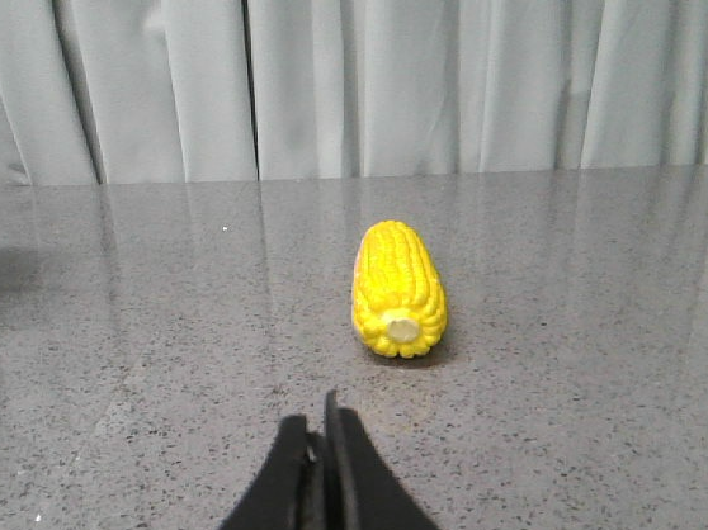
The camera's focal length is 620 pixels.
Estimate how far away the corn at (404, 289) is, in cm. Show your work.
Real size ≈ 5.1 cm
Opposite edges: (352, 289), (444, 289)
Size in pixels = 444 - 352 = 92 px
Distance = focal length · real size / size in pixels = 620 · 5.1 / 92 = 34.4 cm
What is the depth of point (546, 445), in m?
0.268
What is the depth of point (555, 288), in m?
0.422
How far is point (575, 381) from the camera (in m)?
0.315
